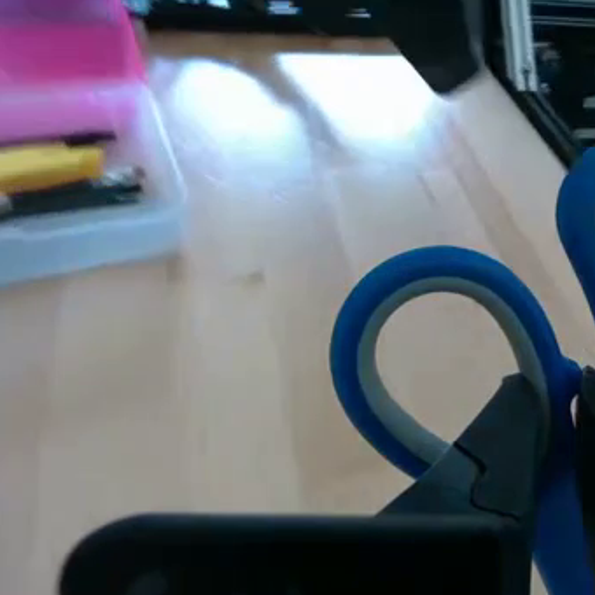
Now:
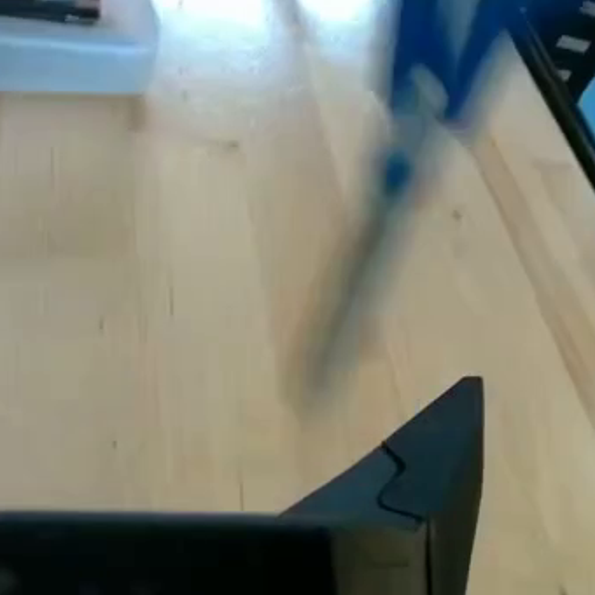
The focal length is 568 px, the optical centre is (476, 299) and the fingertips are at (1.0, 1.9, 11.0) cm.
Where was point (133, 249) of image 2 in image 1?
[170, 389]
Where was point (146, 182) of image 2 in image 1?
[181, 326]
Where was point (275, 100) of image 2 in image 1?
[297, 224]
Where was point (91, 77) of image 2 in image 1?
[134, 245]
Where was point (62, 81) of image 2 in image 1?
[110, 253]
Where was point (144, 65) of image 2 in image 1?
[177, 224]
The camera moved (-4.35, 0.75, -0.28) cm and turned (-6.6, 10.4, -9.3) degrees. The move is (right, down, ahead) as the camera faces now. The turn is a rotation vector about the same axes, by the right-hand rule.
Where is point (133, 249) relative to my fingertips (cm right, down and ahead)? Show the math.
In image 1: (170, 389)
Lens distortion: small
Without the rotation = (170, 389) rotated by (6.6, -10.4, 9.3) degrees = (17, 265)
Disparity in x = 17 - 133 = -116 px
Pixels from centre = 17 - 476 = -459 px
Depth = (focal length * move right - pixels from centre * move ahead) / disparity = (568 * (-4.35) - (-459) * (-0.28)) / (-116) = (-2470.8 - 128.52) / (-116) = -2599.32 / (-116) = 22.4 cm
Right of the camera = (x - centre x) * depth / focal length = (133 - 476) * 22.4 / 568 = -13.5 cm
Down from the camera = (y - centre y) * depth / focal length = (249 - 299) * 22.4 / 568 = -2.0 cm
Offset = (right, down, depth) - fingertips = (-13.5, -2.0, 22.4) - (1.0, 1.9, 11.0) = (-14.5, -3.9, 11.4) cm
Is that point where the fingertips would close? no
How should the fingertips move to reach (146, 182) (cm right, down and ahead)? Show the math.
In image 1: (181, 326)
Lens distortion: small
Without the rotation = (181, 326) rotated by (6.6, -10.4, 9.3) degrees = (38, 196)
Disparity in x = 38 - 146 = -108 px
Pixels from centre = 38 - 476 = -438 px
Depth = (focal length * move right - pixels from centre * move ahead) / disparity = (568 * (-4.35) - (-438) * (-0.28)) / (-108) = (-2470.8 - 122.64) / (-108) = -2593.44 / (-108) = 24.0 cm
Right of the camera: about -14.1 cm
Down from the camera: about -5.0 cm
Offset = (right, down, depth) - fingertips = (-14.1, -5.0, 24.0) - (1.0, 1.9, 11.0) = (-15.1, -6.9, 13.0) cm
Is that point where the fingertips would close? no
